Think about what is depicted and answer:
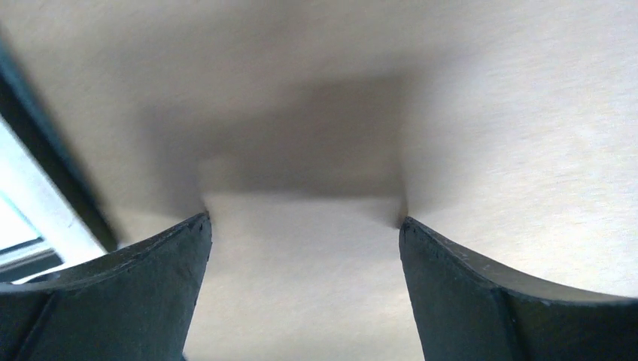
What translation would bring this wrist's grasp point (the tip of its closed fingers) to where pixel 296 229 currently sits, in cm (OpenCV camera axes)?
(-0.4, 0.4, 0.3)

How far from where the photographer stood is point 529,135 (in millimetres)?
120

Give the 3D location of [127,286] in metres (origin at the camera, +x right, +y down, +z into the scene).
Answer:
(-0.049, 0.027, 0.083)

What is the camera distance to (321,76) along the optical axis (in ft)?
0.36

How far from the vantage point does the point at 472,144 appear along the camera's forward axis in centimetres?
12.3

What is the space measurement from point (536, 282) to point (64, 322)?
102mm

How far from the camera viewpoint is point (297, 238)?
0.16 metres

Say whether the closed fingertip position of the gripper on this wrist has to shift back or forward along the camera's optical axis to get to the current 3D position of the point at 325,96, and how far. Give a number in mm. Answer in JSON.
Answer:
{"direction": "back", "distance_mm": 36}

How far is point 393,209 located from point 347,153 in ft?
0.12

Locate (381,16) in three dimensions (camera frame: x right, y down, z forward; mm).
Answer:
(19, -50, 97)

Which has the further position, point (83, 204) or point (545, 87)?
point (83, 204)

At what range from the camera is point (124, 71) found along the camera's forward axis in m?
0.11

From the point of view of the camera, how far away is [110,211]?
146 millimetres

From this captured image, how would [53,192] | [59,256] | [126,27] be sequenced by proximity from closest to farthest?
1. [126,27]
2. [53,192]
3. [59,256]

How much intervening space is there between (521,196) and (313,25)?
11.0cm

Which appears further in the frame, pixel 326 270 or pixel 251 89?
pixel 326 270

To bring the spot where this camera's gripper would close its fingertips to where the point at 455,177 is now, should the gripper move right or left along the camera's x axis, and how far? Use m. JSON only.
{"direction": "right", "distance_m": 0.062}

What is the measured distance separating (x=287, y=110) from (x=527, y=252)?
13.6cm

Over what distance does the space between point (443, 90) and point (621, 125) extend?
0.07 m

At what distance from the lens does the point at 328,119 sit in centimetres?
11.8

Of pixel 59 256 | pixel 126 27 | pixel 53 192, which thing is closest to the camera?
pixel 126 27

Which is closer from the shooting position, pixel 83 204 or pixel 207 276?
pixel 83 204

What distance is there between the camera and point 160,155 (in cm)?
12.9

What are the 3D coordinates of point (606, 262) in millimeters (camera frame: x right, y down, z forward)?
(145, 40, 162)

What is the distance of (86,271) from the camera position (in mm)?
80

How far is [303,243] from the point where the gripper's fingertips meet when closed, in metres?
0.01

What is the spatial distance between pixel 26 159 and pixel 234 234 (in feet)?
0.27
